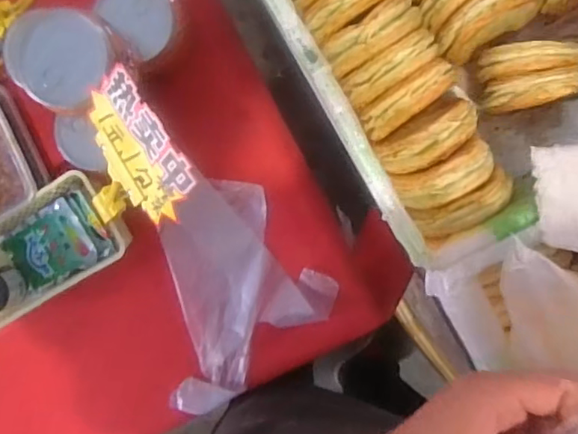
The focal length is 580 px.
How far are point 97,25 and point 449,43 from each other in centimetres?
34.9

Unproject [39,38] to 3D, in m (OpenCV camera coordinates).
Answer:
(-0.253, -0.180, 0.551)

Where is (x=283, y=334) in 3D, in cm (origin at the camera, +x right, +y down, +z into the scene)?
(-1.1, 15.7, 78.6)

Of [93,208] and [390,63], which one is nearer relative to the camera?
[390,63]

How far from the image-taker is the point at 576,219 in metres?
0.520

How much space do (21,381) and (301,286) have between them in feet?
1.455

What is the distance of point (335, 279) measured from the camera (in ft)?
2.577

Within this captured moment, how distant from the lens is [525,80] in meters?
0.554

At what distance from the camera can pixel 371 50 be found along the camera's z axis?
0.549 meters

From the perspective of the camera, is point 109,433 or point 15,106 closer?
point 15,106

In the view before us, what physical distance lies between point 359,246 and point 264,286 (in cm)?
14.7

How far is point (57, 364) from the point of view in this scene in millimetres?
827

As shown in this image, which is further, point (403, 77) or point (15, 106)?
point (15, 106)

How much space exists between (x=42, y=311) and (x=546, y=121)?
2.282 ft

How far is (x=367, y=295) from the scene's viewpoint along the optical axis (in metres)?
0.810

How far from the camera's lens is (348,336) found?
2.653 ft

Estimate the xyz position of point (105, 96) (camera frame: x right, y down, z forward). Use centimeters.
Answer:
(-18.0, -11.7, 54.2)

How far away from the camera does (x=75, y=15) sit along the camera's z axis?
1.791 feet

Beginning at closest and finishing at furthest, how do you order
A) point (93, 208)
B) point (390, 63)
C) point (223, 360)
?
point (390, 63)
point (93, 208)
point (223, 360)

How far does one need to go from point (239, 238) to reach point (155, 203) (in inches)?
9.62

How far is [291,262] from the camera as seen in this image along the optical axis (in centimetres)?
77.2

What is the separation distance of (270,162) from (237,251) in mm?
134

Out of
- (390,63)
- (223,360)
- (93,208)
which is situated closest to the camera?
(390,63)
